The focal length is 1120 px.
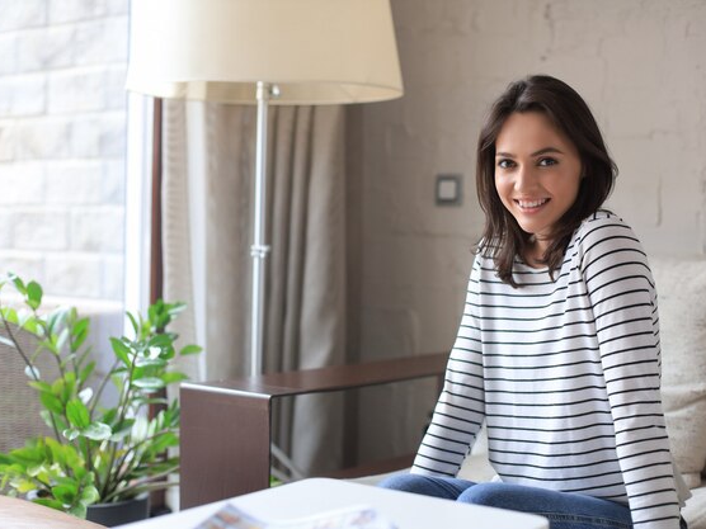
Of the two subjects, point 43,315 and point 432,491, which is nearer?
point 432,491

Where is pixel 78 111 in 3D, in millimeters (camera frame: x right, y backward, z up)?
(-678, -2751, 379)

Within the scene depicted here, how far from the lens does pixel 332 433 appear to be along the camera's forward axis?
9.95 feet

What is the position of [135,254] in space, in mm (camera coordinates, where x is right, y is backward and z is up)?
(-556, -2850, 26)

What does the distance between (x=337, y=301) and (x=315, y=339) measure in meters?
0.12

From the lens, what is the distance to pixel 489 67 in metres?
2.92

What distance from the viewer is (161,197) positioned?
112 inches

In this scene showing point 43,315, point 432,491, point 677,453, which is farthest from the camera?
point 43,315

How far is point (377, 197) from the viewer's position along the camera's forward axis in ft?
10.4

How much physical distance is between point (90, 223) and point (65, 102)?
0.31m

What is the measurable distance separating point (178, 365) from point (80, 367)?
0.25m

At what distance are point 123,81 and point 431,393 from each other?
1.17 meters

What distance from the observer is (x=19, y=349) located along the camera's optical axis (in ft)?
7.57

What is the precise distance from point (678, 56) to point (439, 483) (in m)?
1.37

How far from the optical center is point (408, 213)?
312cm

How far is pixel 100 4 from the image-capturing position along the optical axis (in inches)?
109

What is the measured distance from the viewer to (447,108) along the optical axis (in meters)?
3.02

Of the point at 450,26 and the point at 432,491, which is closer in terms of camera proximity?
the point at 432,491

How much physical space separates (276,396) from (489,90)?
49.7 inches

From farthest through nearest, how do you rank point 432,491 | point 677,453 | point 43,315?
point 43,315 > point 677,453 > point 432,491

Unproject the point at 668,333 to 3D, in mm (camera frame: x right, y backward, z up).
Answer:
(613, -2176, -133)

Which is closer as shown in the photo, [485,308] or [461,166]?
[485,308]

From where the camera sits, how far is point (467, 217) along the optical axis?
117 inches
